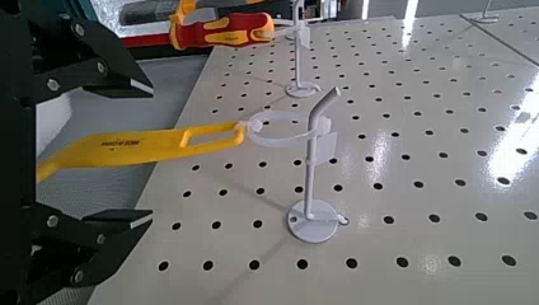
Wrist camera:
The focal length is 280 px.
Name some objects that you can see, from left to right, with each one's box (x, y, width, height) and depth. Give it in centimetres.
- yellow plastic tool: [37, 122, 208, 61], 13.4 cm
- white metal hook: [286, 0, 36, 98], 30.9 cm
- white metal hook: [470, 0, 30, 24], 40.8 cm

